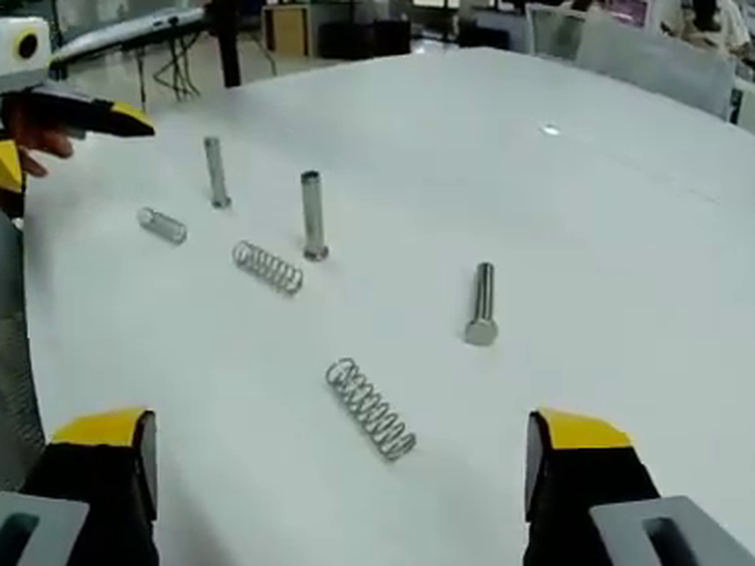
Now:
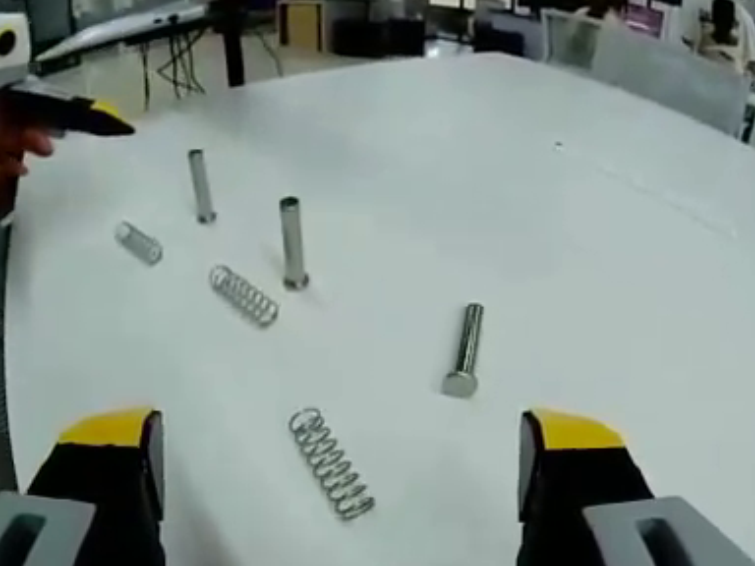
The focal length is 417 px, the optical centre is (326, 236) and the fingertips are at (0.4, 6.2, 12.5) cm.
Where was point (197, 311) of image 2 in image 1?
[222, 285]
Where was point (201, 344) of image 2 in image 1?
[231, 314]
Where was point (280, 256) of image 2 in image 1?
[300, 230]
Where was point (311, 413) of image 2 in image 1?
[346, 363]
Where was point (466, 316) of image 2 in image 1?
[479, 273]
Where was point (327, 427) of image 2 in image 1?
[362, 374]
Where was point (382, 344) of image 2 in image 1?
[403, 302]
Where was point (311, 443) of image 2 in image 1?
[350, 391]
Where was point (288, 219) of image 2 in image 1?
[309, 192]
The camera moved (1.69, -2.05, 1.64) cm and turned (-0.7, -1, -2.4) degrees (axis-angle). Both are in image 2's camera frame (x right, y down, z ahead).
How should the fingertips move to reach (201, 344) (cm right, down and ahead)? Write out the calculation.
Match in image 1: (231, 314)
Lens distortion: too large to triangulate
Depth by eye ≈ 21.8 cm
Right of the camera ≈ -6.9 cm
Down from the camera ≈ 6.0 cm
From the fingertips = (right, down, depth) - fingertips = (-6.9, 6.0, 21.8) - (0.4, 6.2, 12.5) = (-7.3, -0.2, 9.3) cm
Is that point where the fingertips would close? no
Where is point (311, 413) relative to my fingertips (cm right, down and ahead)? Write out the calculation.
Match in image 1: (346, 363)
Lens distortion: too large to triangulate
Depth by eye ≈ 18.1 cm
Right of the camera ≈ -0.7 cm
Down from the camera ≈ 8.3 cm
From the fingertips = (right, down, depth) - fingertips = (-0.7, 8.3, 18.1) - (0.4, 6.2, 12.5) = (-1.1, 2.1, 5.6) cm
Is that point where the fingertips would close? no
